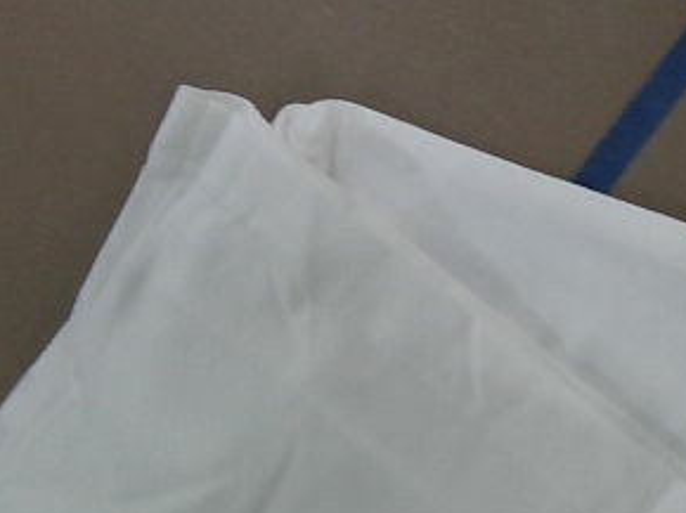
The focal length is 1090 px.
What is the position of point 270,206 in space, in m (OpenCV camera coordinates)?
(-0.020, -0.014, 0.307)

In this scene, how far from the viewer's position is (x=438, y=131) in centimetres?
29.8

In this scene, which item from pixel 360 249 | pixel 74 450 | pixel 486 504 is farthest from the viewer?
pixel 74 450

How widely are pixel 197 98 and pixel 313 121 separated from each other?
34mm

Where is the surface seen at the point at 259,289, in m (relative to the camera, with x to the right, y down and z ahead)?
(-0.023, 0.009, 0.306)

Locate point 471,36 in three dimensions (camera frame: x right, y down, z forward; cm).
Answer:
(3.5, -6.1, 29.7)

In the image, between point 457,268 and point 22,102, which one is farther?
point 22,102

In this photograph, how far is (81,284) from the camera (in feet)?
1.076

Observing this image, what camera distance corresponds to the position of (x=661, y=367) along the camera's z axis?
0.892ft

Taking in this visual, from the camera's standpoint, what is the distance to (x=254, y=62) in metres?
0.317

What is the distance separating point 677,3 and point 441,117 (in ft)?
0.231

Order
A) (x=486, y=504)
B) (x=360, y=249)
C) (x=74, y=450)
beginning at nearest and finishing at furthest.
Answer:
(x=486, y=504), (x=360, y=249), (x=74, y=450)

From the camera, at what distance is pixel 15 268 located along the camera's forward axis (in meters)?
0.335

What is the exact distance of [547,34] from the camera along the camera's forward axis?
0.290 meters

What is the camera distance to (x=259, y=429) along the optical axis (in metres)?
0.304

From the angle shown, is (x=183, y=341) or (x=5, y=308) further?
(x=5, y=308)

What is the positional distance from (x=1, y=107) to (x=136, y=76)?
0.045 metres

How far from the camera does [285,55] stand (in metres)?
0.314

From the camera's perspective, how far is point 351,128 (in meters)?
0.304

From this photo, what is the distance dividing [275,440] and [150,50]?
0.120 metres

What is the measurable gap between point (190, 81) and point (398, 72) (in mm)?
63

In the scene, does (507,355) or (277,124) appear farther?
(277,124)

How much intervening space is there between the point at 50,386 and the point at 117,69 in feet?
0.309
